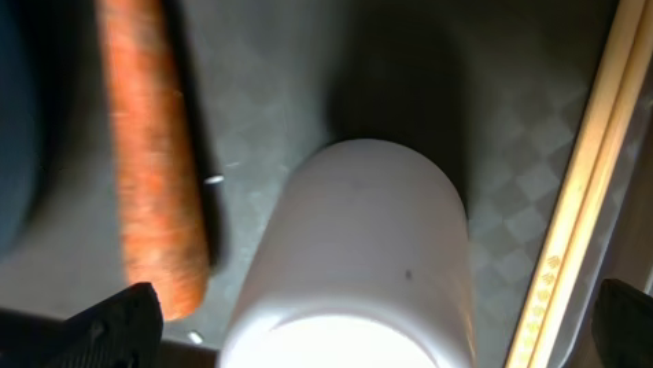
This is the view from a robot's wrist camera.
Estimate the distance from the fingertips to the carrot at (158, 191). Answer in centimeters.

About 9.3 centimetres

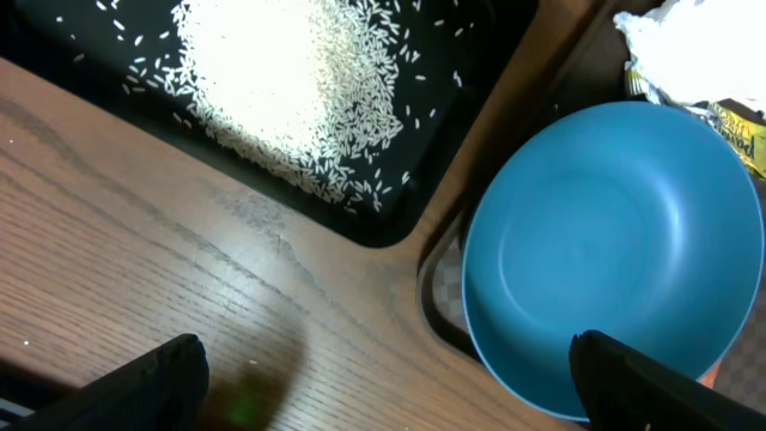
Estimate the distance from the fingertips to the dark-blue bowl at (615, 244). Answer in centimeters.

About 25.3 centimetres

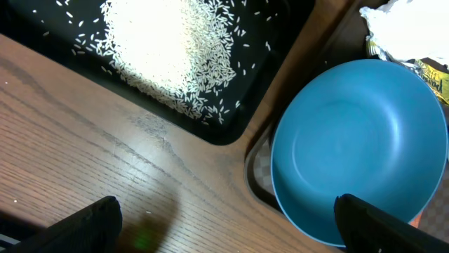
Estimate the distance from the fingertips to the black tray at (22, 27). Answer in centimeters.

About 27.0 centimetres

